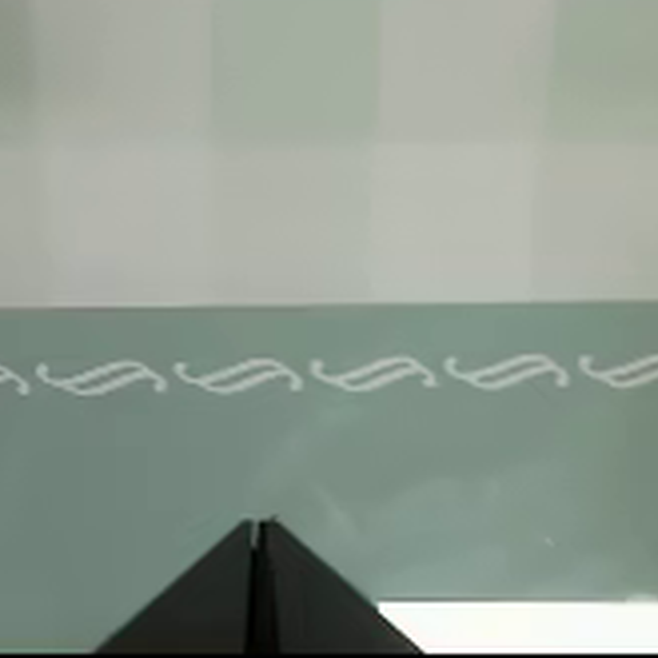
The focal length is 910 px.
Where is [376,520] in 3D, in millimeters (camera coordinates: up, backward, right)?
(-56, -268, 14)

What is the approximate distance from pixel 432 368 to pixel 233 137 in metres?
0.083

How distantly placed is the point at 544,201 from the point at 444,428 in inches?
2.66

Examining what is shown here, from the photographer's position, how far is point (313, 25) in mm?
223

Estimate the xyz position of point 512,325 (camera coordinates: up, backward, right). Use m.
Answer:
(0.001, -0.254, 0.050)

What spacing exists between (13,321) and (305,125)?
91 mm

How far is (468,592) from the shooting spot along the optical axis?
27.9 cm

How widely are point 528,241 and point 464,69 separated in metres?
0.048

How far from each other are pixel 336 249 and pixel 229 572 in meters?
0.104

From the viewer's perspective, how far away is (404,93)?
23.1 centimetres

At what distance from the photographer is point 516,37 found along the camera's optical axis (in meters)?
0.230

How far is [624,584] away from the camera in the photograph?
0.935ft

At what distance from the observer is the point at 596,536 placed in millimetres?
278

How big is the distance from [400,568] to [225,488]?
0.195 ft

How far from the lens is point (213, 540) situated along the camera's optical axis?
0.862 feet

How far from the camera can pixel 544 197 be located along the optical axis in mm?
244

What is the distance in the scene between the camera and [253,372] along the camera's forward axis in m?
0.249

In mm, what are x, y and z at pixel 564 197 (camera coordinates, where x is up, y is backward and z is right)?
(34, -245, 60)
